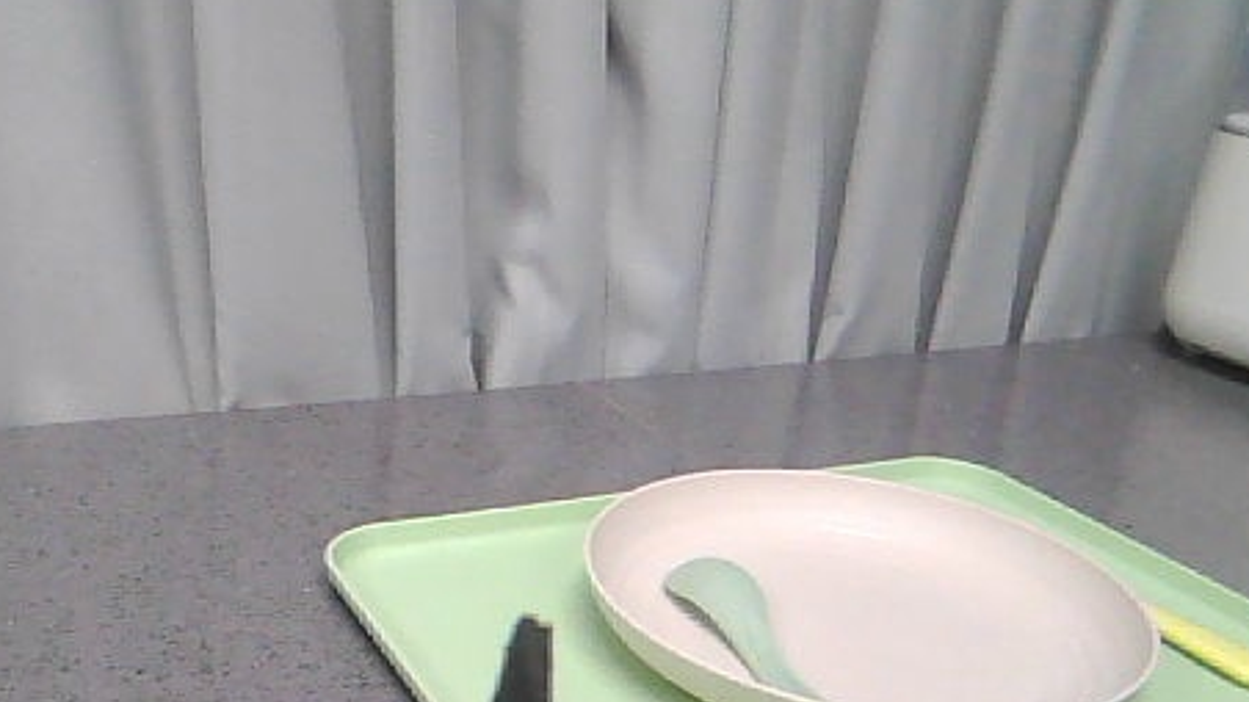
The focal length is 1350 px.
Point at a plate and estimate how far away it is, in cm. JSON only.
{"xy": [946, 628], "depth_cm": 57.4}
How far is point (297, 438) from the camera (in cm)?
74.6
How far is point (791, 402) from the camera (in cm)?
86.4
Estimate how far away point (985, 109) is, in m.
0.927
